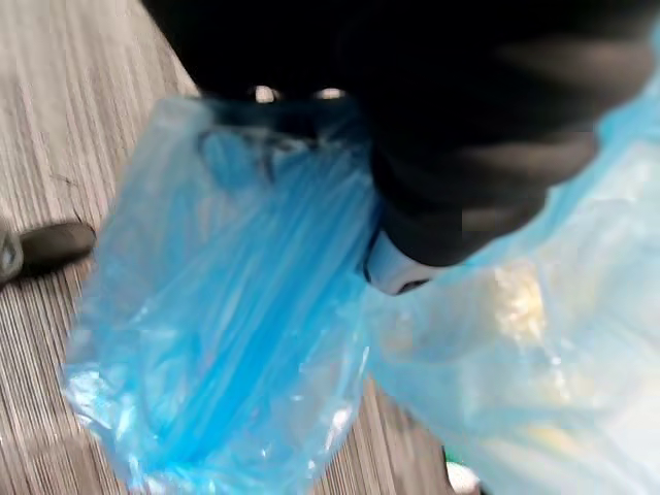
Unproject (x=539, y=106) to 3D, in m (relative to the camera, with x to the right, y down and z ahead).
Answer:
(0.030, -0.023, 0.047)

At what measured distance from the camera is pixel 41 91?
0.482m

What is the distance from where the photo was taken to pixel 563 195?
0.534 ft

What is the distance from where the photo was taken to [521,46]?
0.043 meters

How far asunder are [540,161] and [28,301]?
2.146 feet

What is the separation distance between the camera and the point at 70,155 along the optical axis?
501 millimetres

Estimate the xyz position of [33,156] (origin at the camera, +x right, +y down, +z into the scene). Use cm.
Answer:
(-47.0, -15.3, 47.2)

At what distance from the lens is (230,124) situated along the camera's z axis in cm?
8.9

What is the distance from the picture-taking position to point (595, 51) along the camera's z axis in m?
0.042

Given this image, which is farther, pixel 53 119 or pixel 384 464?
pixel 384 464

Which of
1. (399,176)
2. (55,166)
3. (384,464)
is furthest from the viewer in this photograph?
(384,464)

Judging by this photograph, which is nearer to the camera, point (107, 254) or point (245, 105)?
point (245, 105)

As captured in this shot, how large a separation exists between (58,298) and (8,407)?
0.552ft

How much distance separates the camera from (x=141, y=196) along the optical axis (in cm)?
11.1

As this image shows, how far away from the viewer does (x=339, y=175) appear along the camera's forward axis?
0.293 feet

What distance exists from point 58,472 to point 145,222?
0.632m

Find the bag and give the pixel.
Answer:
(227, 309)

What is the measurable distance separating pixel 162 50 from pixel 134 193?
0.661 metres
